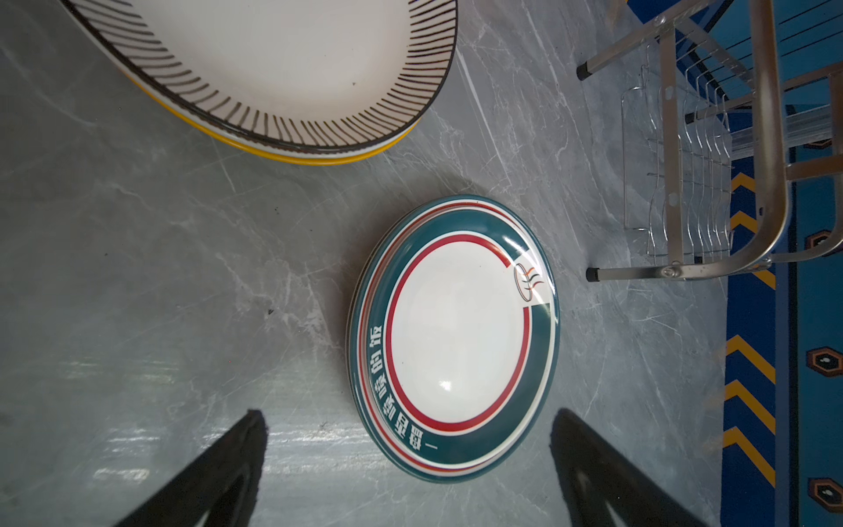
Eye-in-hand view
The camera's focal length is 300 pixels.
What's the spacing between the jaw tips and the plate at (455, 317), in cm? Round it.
14 centimeters.
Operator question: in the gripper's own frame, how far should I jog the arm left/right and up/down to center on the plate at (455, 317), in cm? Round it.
Right 3 centimeters, down 6 centimeters.
